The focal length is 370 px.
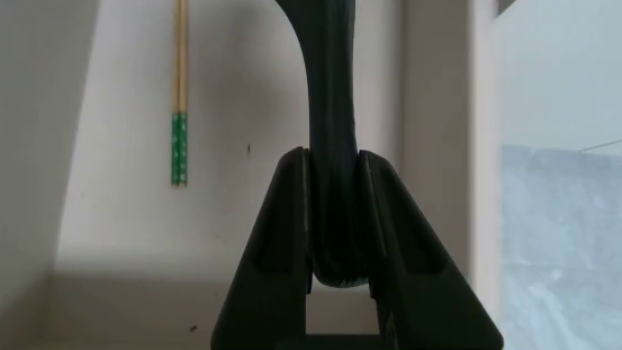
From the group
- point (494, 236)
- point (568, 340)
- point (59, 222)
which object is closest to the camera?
point (494, 236)

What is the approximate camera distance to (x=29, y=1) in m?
0.268

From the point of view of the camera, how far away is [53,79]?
1.001 ft

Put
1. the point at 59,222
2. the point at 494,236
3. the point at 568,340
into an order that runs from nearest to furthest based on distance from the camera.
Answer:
1. the point at 494,236
2. the point at 59,222
3. the point at 568,340

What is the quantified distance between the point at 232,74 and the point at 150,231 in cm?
17.8

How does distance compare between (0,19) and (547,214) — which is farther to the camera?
(547,214)

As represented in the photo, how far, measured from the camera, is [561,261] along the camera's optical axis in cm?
77.9

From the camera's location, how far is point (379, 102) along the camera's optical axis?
401 mm

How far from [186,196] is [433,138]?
0.775ft

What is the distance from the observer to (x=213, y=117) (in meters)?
0.375

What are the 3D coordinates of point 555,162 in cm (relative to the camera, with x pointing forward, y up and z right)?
(80.2, 2.7, 53.0)

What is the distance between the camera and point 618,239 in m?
0.801

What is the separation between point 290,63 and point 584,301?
2.620ft

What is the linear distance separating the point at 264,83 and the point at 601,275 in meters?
0.834

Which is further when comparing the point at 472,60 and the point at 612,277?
the point at 612,277

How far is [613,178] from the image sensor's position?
0.815 meters

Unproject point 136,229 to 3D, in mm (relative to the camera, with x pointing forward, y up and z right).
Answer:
(350, -52, -167)

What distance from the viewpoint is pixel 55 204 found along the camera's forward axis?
0.326 metres

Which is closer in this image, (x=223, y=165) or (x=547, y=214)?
(x=223, y=165)

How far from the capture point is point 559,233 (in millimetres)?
787

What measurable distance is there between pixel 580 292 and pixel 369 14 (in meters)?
0.747

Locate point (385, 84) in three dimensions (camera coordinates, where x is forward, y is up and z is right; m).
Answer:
(0.406, 0.099, 0.082)

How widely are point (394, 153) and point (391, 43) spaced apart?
0.130 m
